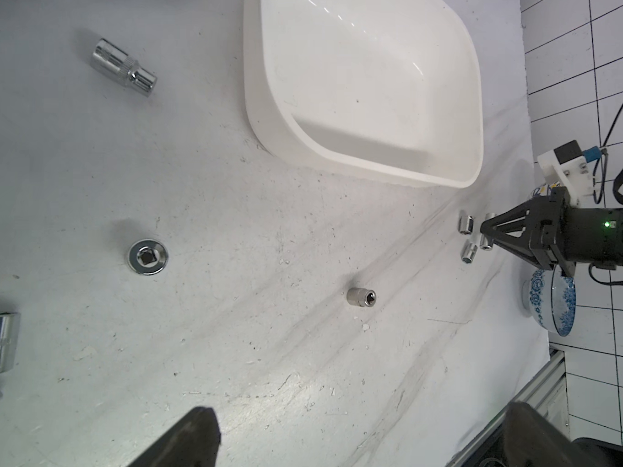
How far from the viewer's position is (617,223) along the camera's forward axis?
0.822ft

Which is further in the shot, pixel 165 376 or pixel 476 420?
pixel 476 420

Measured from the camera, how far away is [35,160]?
0.177 m

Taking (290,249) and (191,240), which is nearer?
(191,240)

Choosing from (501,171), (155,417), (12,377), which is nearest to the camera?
(12,377)

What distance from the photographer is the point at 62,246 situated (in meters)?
0.181

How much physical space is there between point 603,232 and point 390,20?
27.7cm

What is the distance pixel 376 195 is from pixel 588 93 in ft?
1.699

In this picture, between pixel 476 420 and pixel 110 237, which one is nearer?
pixel 110 237

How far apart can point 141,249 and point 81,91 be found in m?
0.089

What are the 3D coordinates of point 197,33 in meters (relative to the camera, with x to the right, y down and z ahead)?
(-0.076, -0.128, 0.225)

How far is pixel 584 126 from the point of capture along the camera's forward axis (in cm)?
51.5

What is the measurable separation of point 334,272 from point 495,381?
0.353 metres

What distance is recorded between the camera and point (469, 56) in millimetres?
308

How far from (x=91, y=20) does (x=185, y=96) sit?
0.055 metres

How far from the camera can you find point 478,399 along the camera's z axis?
40.6 centimetres

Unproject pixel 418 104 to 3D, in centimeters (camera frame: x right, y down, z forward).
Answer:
(12.8, -14.2, 35.5)

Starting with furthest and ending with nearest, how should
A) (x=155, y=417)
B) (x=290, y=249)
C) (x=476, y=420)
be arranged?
(x=476, y=420) → (x=290, y=249) → (x=155, y=417)

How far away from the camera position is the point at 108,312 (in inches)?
7.45

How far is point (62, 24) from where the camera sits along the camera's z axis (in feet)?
0.613

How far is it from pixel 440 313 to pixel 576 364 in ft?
1.444

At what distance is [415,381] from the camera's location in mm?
335

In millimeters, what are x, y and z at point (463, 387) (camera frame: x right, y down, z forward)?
(204, 194, 387)
